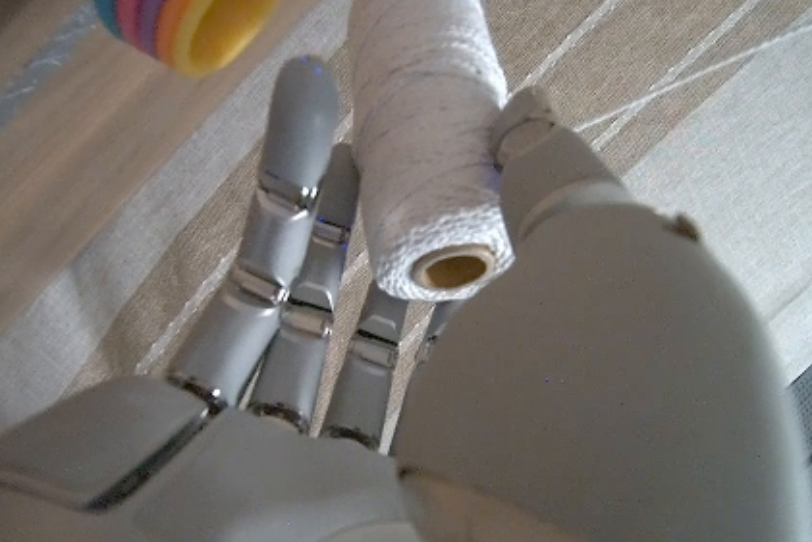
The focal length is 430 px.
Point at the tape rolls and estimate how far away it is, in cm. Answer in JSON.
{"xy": [195, 6], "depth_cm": 12.5}
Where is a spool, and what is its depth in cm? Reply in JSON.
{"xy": [425, 139], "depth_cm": 11.2}
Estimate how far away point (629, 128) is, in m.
0.512
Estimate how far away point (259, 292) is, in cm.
10.6
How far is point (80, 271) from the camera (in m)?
0.432
